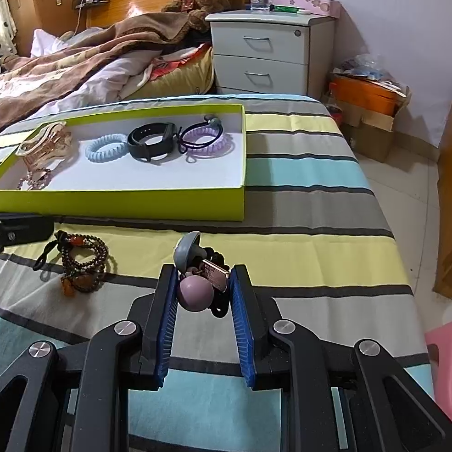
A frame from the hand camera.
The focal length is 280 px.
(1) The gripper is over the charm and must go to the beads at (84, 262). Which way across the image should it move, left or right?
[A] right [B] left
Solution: [B] left
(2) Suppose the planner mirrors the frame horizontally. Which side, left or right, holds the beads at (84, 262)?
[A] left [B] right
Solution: [B] right
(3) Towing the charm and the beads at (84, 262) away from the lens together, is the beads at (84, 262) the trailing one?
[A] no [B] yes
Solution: [A] no
